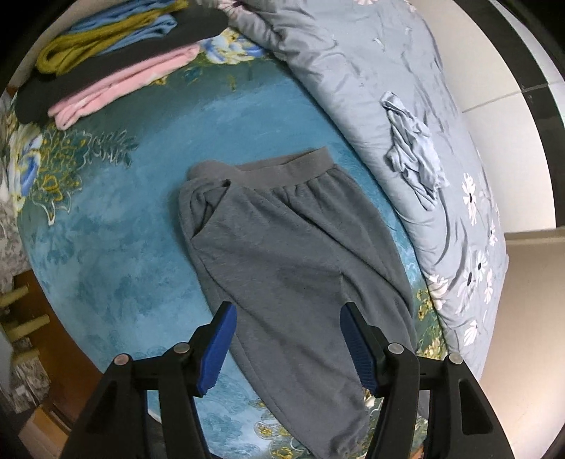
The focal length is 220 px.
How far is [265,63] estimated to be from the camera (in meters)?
0.35

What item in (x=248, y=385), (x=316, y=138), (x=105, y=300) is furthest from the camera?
(x=316, y=138)

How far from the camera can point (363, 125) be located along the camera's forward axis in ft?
1.28

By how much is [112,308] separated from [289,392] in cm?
32.7

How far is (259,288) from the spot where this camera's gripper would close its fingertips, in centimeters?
19.7

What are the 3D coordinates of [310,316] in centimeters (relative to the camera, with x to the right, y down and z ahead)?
(4.6, 12.0, 35.1)

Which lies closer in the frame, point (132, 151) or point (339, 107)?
point (132, 151)

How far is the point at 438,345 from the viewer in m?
0.55

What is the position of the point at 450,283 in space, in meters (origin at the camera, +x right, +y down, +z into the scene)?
(0.500, 0.113, 0.503)

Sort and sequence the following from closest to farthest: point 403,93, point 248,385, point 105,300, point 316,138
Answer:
point 105,300 < point 248,385 < point 316,138 < point 403,93

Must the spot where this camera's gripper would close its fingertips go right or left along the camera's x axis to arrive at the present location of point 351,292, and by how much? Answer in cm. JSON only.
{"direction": "right", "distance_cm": 12.0}

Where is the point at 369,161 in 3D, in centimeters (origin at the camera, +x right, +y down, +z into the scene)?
(18.5, -18.1, 41.8)

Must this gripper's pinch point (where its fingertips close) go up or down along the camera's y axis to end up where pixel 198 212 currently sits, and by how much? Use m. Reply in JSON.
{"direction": "up", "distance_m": 0.080}

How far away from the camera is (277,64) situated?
0.36 metres

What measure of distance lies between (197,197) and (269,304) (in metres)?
0.19

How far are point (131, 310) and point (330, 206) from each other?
0.34 metres

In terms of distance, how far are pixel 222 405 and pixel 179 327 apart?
16.3 centimetres

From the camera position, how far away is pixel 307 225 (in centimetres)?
32.9

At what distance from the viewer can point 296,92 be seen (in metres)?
0.38

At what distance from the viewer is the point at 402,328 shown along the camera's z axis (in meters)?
0.43

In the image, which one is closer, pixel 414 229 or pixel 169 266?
pixel 169 266

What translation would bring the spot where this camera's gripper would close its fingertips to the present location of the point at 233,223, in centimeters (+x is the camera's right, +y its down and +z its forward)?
(-7.1, -6.7, 17.7)

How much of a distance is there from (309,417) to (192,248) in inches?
15.74

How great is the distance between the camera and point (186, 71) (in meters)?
0.29

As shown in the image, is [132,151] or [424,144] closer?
[132,151]

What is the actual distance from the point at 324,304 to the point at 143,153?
0.39 metres

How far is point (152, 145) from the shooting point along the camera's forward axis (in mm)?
267
